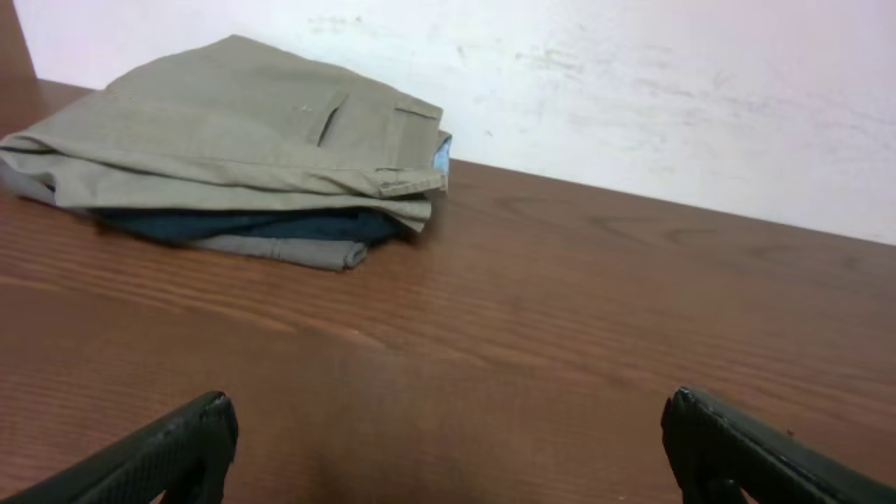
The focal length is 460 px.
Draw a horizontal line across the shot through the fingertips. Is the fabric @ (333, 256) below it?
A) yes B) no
B
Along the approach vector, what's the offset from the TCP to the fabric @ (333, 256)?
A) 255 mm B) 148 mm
A
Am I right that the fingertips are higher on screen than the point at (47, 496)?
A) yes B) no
A
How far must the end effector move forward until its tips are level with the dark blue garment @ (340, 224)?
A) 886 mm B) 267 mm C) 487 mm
B
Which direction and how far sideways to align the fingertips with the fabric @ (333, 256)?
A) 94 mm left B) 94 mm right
A
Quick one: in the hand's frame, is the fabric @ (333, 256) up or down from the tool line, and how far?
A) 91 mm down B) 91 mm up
A
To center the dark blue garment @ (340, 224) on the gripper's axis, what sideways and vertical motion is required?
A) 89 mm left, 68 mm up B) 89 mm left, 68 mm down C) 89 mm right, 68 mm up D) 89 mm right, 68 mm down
B
